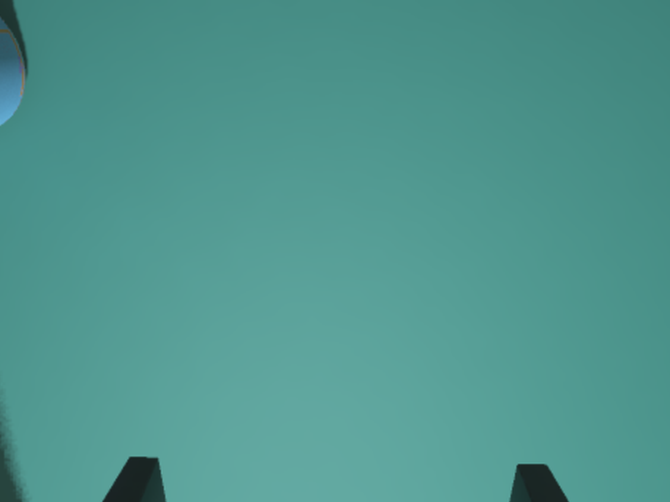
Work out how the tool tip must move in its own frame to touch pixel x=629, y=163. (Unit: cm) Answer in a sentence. The arm brings its fingertips to pixel x=629, y=163 by translating the gripper 12.6 cm to the right, 2.6 cm up and 15.5 cm forward.
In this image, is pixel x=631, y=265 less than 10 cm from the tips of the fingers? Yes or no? no
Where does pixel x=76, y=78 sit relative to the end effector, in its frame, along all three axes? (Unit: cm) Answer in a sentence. The arm brings its fingertips to pixel x=76, y=78 by translating the gripper 10.4 cm to the left, 6.1 cm up and 14.3 cm forward.
